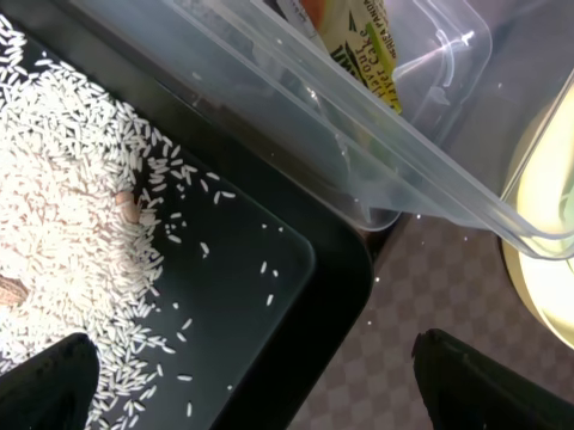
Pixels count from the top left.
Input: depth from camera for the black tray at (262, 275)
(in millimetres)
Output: 201
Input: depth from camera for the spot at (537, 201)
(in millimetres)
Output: 251
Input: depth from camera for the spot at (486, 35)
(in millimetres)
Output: 231
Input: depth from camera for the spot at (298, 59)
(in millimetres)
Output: 99
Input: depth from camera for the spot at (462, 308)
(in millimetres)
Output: 246
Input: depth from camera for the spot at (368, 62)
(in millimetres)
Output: 188
